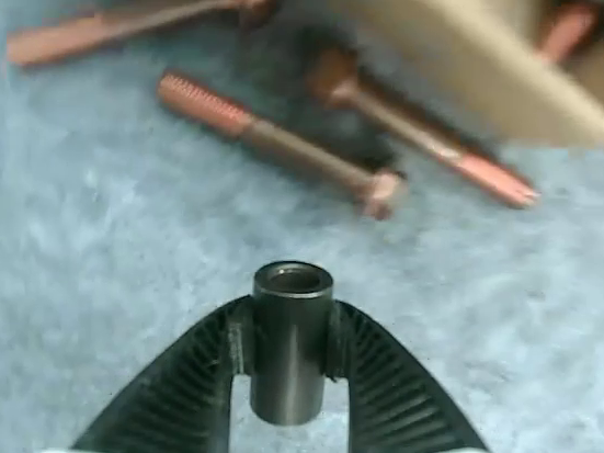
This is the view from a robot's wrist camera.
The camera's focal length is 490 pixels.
- Estimate how far from the lens pixel (411, 361) is. Roughly is fine. Answer in a sentence.
- Pixel (411, 361) appears at a camera distance of 10 centimeters.
- What's the camera depth reading for the upright black sleeve seen at (291, 357)? Roughly is fine. Answer in a sentence.
- The upright black sleeve seen at (291, 357) lies at roughly 11 centimeters from the camera.
- If I'm looking through this camera, how far away is pixel (398, 411)? Roughly is fine. Answer in a sentence.
- From where the picture was taken, pixel (398, 411) is about 9 centimeters away.
- Checking: how far is pixel (192, 226) from my camera right now? Roughly is fine. Answer in a sentence.
- The image puts pixel (192, 226) at a depth of 15 centimeters.
- What distance is pixel (335, 438) from the camera at? Roughly is fine. Answer in a sentence.
- The distance between the lens and pixel (335, 438) is 16 centimeters.
- How far is the upright black sleeve seen at (291, 357) away from pixel (398, 411)? Roughly is fine. Answer in a sentence.
- The direct distance between the upright black sleeve seen at (291, 357) and pixel (398, 411) works out to 3 centimeters.
- Give me the depth of pixel (600, 333). Roughly is fine. Answer in a sentence.
- Pixel (600, 333) is at a depth of 15 centimeters.
